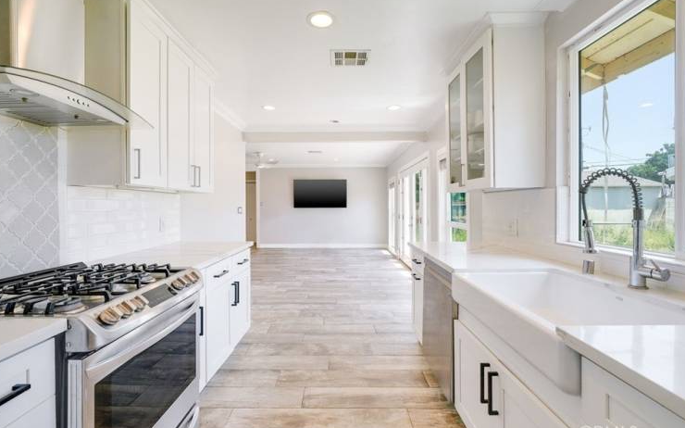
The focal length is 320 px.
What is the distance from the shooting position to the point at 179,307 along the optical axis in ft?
4.98

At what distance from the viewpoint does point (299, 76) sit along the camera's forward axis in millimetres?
2987

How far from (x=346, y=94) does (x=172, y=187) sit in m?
2.09

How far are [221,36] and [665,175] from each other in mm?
2678

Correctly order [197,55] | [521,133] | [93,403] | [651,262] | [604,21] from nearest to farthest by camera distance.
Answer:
[93,403] → [651,262] → [604,21] → [521,133] → [197,55]

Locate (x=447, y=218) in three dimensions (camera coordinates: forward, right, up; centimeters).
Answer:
(432, 142, -5)

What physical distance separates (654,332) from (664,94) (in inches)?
44.7

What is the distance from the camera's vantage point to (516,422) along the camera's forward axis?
44.8 inches

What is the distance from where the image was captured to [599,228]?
1771mm

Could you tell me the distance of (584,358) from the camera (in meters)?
0.82

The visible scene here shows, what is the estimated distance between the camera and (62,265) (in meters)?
1.73

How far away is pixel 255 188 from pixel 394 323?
7.28 m

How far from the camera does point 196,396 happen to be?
69.5 inches

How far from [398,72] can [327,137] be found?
7.28 feet

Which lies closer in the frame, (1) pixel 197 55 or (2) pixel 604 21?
(2) pixel 604 21

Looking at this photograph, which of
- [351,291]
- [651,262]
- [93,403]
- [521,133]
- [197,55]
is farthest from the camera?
[351,291]

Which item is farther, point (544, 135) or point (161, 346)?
point (544, 135)

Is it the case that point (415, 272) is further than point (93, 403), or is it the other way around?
point (415, 272)

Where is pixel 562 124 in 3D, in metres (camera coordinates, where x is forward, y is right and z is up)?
(1.96, 1.35, 0.55)

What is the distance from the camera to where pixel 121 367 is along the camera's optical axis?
1.16 metres

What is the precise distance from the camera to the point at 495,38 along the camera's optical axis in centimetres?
204

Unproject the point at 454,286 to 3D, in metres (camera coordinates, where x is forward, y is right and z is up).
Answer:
(1.68, 0.59, -0.38)

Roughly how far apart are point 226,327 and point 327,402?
91cm
